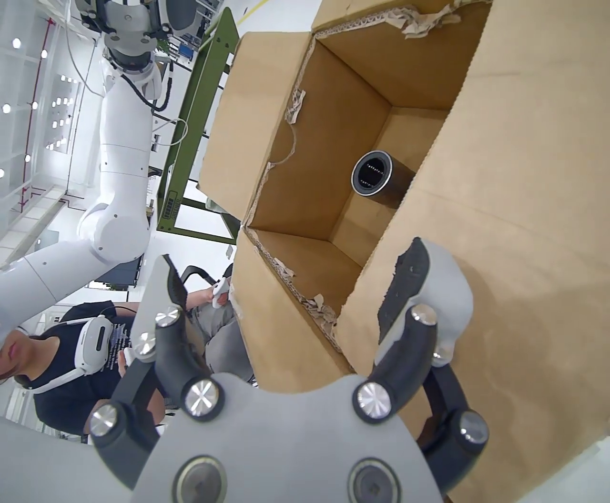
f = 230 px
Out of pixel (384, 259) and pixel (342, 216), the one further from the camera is pixel (342, 216).
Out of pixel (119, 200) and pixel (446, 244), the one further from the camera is pixel (119, 200).
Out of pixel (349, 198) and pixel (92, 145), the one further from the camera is pixel (92, 145).
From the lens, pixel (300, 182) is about 0.301 m away.
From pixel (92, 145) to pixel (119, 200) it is 6.271 m.
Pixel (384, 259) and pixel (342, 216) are 0.256 m apart.
